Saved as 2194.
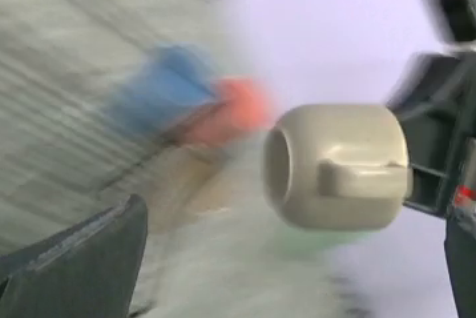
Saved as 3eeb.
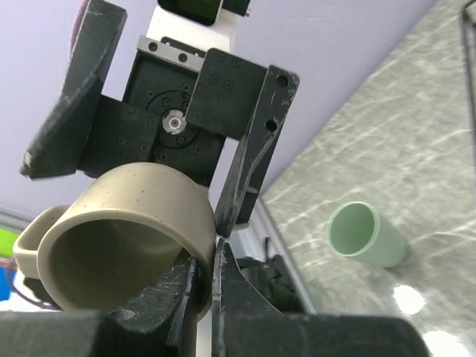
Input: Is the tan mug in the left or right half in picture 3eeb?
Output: left
